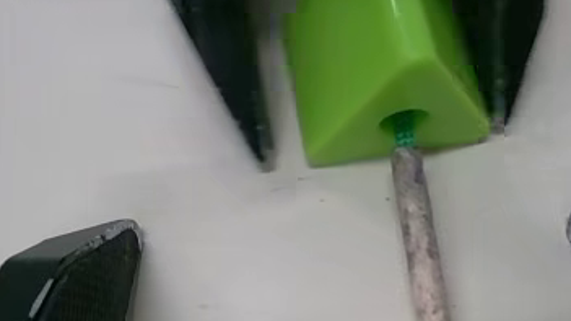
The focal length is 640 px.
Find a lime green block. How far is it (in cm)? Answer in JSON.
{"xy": [373, 41], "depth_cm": 9.0}
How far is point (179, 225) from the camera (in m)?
0.11
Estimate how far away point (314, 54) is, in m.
0.10
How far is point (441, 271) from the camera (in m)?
0.10
